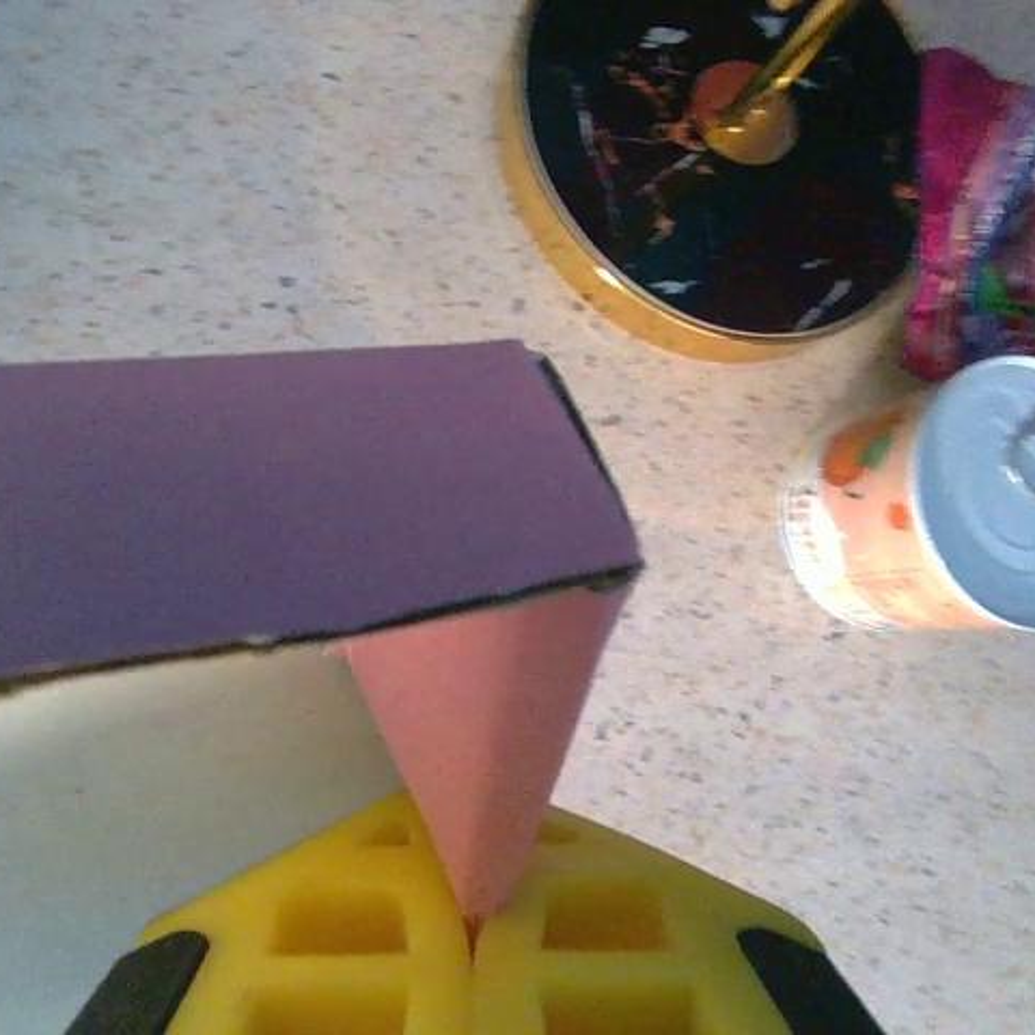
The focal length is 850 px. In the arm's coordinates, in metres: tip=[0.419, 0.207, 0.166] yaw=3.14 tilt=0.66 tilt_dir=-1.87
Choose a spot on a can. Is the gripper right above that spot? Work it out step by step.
Can: at (973, 501)
Spot straight below the gripper: (352, 736)
Error right in the picture: about 0.157 m
Error up in the picture: about 0.059 m
Picture right, in the arm's axes = (cos(yaw), sin(yaw)) = (cos(3.14), sin(3.14)) = (-1.000, 0.002)
Picture up, in the arm's axes = (-sin(yaw), cos(yaw)) = (-0.002, -1.000)
Move = error right * picture right + error up * picture up = 0.157 * (-1.000, 0.002) + 0.059 * (-0.002, -1.000) = (-0.157, -0.059) m
Goal = tip + move = (0.419, 0.207) + (-0.157, -0.059) = (0.262, 0.148) m
Length of the move = sqrt((-0.157)^2 + (-0.059)^2) = 0.168 m
Lined up (within 0.02 m)? 0.168 >= 0.02, so no
